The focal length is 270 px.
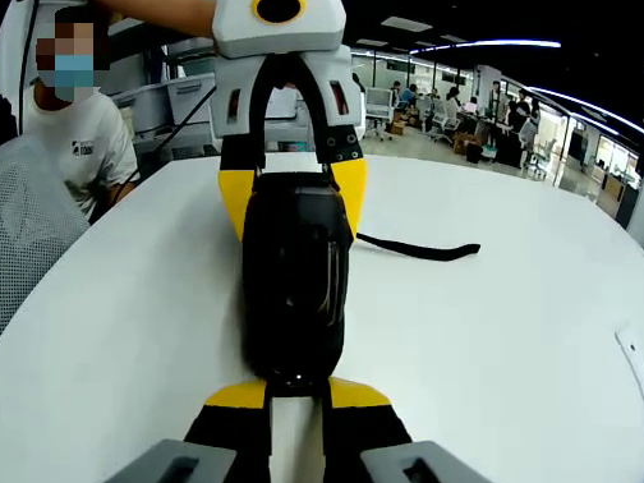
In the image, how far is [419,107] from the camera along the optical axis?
4.777 meters

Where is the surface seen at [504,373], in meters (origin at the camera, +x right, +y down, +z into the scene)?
(0.114, 0.078, 0.123)

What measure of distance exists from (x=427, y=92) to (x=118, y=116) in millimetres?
6121

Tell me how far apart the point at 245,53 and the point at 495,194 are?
0.416 meters

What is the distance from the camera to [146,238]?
22.6 cm

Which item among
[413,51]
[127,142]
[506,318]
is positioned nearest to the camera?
[506,318]

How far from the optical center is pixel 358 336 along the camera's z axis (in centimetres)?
15.0

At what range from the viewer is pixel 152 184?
0.351m

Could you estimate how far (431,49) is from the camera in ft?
15.049

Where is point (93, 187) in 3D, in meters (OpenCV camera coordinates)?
(-0.738, -0.190, 0.639)

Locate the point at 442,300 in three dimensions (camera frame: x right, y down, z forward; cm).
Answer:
(8.7, 4.1, 17.7)

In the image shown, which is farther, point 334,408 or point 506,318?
point 506,318

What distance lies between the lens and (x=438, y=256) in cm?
21.7

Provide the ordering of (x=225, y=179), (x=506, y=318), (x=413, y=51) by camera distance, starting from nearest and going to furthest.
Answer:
(x=225, y=179) < (x=506, y=318) < (x=413, y=51)

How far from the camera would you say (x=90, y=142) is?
521mm

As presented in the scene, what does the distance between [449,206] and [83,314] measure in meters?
0.393

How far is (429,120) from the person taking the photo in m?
4.552

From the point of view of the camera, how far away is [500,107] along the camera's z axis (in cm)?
379.3

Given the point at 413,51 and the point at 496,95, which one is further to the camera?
the point at 413,51

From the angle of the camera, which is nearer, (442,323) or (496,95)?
(442,323)

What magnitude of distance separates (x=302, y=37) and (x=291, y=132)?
82.9 cm

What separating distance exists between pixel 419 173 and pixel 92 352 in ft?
1.553

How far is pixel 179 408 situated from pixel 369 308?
0.127m
